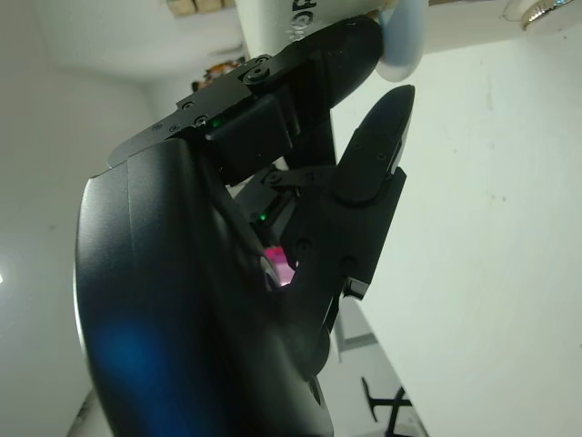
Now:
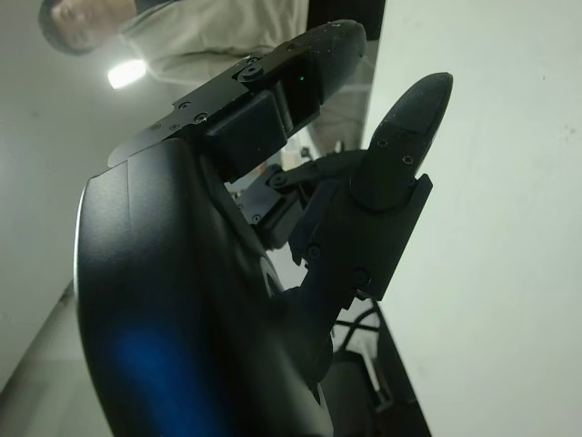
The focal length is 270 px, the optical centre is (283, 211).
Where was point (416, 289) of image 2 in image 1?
[425, 360]
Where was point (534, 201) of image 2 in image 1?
[486, 264]
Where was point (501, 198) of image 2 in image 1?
[460, 262]
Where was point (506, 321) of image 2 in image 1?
[509, 394]
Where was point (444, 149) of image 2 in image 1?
[402, 216]
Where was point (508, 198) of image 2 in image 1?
[465, 262]
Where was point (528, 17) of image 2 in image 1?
[427, 103]
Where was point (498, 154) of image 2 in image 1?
[443, 220]
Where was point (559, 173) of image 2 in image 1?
[495, 236]
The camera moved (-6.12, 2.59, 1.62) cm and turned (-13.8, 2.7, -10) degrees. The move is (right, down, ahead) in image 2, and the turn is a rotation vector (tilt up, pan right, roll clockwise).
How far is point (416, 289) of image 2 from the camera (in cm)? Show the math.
In image 1: (425, 360)
Lens distortion: small
Without the rotation = (425, 360) rotated by (13.8, -2.7, 10) degrees = (377, 300)
Shift in x = 377 − 416 = -39 px
Pixels from centre = 377 − 283 = 94 px
Depth = (focal length × move right − pixels from centre × move ahead) ÷ shift = (270 × (-6.12) − 94 × 1.62) ÷ (-39) = (-1652.4 − 152.28) ÷ (-39) = -1804.68 ÷ (-39) = 46.3 cm
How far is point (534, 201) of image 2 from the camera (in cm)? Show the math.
In image 1: (486, 264)
Lens distortion: small
Without the rotation = (486, 264) rotated by (13.8, -2.7, 10) degrees = (455, 229)
Shift in x = 455 − 534 = -79 px
Pixels from centre = 455 − 283 = 172 px
Depth = (focal length × move right − pixels from centre × move ahead) ÷ shift = (270 × (-6.12) − 172 × 1.62) ÷ (-79) = (-1652.4 − 278.64) ÷ (-79) = -1931.04 ÷ (-79) = 24.4 cm
